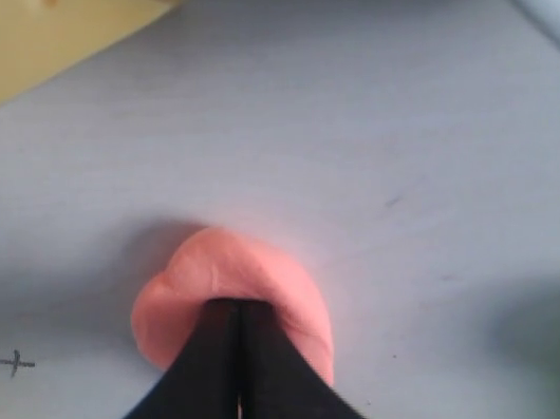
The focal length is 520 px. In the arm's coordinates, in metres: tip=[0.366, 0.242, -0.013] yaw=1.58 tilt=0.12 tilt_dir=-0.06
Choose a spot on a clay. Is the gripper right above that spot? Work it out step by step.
Clay: at (184, 302)
Going straight down, the gripper lands at: (239, 299)
Gap right in the picture: about -0.013 m
Gap up in the picture: about 0.009 m
Picture right, in the arm's axes = (cos(yaw), sin(yaw)) = (cos(1.58), sin(1.58)) = (-0.009, 1.000)
Picture up, in the arm's axes = (-sin(yaw), cos(yaw)) = (-1.000, -0.009)
Move = gap right * picture right + gap up * picture up = -0.013 * (-0.009, 1.000) + 0.009 * (-1.000, -0.009) = (-0.009, -0.013) m
Goal = tip + move = (0.366, 0.242) + (-0.009, -0.013) = (0.357, 0.229) m
Length of the move = sqrt((-0.009)^2 + (-0.013)^2) = 0.016 m
Lined up (within 0.02 m)? 0.016 < 0.02, so yes
